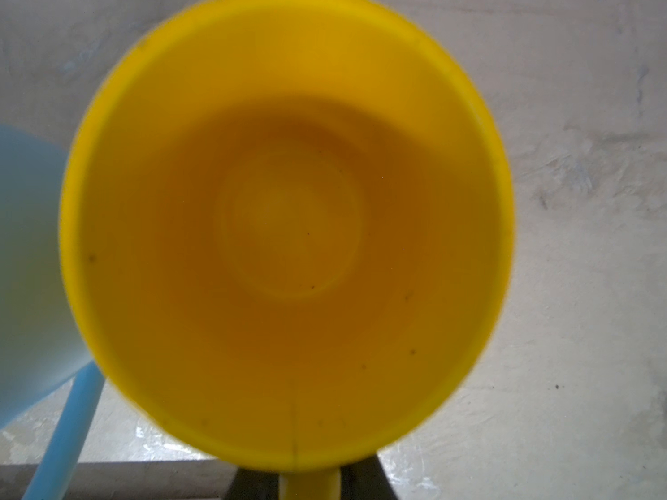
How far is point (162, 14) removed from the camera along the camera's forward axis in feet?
0.447

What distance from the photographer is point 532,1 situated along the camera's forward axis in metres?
0.158

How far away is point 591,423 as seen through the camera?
0.584ft

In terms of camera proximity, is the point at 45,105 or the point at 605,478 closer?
the point at 45,105

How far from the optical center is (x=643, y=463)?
183 mm

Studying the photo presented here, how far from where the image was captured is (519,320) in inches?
6.64

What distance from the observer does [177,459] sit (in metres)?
0.152

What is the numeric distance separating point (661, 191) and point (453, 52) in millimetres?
130

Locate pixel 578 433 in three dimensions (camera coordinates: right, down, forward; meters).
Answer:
(0.131, 0.092, 0.178)

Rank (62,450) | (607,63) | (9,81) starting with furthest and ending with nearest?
(607,63) → (9,81) → (62,450)

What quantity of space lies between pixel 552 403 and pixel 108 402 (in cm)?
23.2

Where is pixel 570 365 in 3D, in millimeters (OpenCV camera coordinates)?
(125, 57, 174)

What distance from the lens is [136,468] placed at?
0.492ft

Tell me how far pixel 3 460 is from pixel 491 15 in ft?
1.063

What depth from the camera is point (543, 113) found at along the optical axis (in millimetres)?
162

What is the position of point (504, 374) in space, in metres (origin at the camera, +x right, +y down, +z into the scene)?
(0.089, 0.061, 0.170)

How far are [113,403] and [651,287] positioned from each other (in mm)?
287

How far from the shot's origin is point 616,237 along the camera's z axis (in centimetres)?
17.2

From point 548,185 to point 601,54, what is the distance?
0.068 meters

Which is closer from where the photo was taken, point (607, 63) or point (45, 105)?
point (45, 105)

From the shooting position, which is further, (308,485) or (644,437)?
(644,437)

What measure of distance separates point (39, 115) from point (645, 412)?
34.5cm

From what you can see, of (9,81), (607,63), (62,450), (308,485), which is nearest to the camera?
(308,485)
